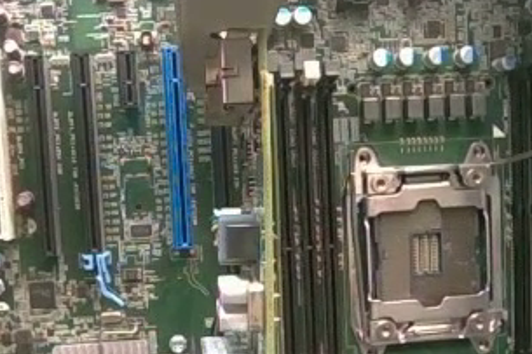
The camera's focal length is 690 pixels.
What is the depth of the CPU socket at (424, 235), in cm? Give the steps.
True span ≈ 8.3 cm
Edges: (421, 167), (429, 341)
Apparent span = √((429 − 421)² + (341 − 167)²) = 174 px
Distance from the camera = focal length × true span / apparent span = 690 × 8.3 / 174 = 32.9 cm
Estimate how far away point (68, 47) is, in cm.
31.1
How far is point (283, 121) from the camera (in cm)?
31.6
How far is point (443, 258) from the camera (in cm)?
32.8
